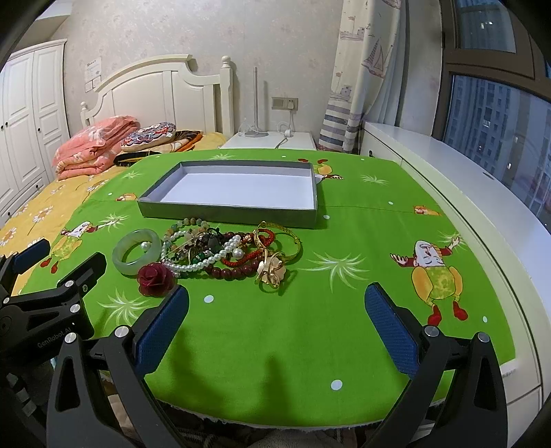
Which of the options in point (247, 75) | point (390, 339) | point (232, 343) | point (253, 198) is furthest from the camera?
point (247, 75)

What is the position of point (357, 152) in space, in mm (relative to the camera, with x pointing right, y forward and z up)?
(380, 914, 359)

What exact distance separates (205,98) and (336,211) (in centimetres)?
134.1

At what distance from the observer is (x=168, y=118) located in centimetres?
127.4

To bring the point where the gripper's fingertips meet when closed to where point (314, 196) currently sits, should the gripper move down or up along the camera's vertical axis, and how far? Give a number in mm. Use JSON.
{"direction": "up", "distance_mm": 84}

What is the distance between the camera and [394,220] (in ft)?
1.04

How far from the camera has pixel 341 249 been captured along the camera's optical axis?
10.47 inches

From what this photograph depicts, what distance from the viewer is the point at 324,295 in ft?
0.70

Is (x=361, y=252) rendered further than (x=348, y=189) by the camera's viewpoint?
No

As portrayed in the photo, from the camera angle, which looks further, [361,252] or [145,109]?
[145,109]

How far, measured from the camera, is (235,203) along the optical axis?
1.130 ft

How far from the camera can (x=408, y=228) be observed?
0.30 m

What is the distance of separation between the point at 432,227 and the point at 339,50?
1.09 metres

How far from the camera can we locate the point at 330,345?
0.557 feet

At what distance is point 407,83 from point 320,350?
1.08 m

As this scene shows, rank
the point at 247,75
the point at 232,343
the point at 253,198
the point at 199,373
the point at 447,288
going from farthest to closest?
the point at 247,75, the point at 253,198, the point at 447,288, the point at 232,343, the point at 199,373

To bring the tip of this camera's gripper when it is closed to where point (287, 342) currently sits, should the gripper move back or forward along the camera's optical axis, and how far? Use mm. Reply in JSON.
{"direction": "forward", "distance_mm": 44}

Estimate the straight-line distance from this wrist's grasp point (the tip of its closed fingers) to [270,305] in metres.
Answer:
0.09

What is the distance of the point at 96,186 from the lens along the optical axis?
81.5 cm

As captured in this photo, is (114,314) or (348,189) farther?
(348,189)

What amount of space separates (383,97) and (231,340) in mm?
1017

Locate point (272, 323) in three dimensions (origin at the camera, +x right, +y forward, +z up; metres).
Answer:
(-0.004, 0.188, -0.091)

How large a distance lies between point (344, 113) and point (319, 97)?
37.2 centimetres

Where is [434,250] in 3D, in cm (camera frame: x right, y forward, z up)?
(24.0, 26.0, -3.4)

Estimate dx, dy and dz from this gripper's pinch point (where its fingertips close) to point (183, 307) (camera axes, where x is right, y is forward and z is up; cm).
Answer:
(-5.2, -2.8, -0.7)

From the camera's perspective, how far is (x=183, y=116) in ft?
4.19

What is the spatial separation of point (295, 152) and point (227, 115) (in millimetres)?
980
